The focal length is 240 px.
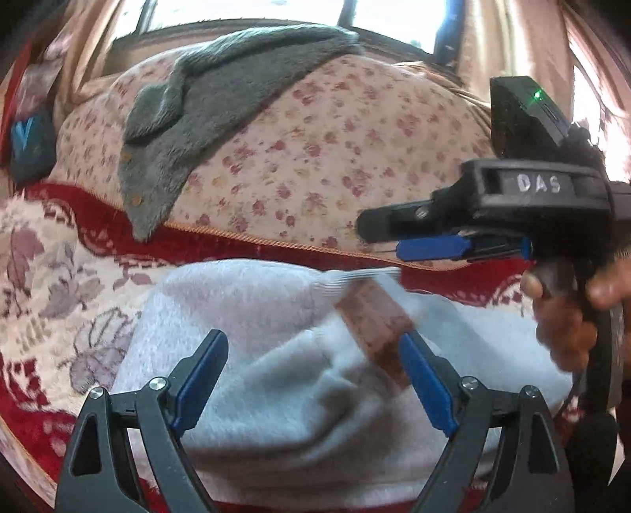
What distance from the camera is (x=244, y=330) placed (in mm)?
170

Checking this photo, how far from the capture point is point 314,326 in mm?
165

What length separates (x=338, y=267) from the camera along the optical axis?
0.47 meters

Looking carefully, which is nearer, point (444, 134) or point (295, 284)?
point (295, 284)

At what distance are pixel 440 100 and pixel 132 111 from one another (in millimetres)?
781

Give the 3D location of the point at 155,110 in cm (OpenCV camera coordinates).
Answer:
(-34.1, -33.3, 35.9)

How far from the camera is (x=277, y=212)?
466mm

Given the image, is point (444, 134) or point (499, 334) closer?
point (499, 334)

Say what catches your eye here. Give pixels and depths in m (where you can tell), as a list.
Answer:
- brown rectangular label (374, 324): 0.145 m
- sofa seat (58, 276)
- dark grey plush cloth (221, 99): 0.403 m

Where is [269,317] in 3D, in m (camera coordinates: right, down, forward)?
(-0.032, 0.038, 0.171)

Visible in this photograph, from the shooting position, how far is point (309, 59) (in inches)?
16.14

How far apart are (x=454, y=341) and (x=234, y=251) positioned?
0.39 m

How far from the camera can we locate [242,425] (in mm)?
114

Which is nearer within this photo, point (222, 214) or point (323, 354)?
point (323, 354)

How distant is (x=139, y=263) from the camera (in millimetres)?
361

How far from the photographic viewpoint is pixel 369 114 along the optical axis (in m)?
0.48

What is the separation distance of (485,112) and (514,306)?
0.55 metres

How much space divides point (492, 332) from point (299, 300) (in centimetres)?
27.9
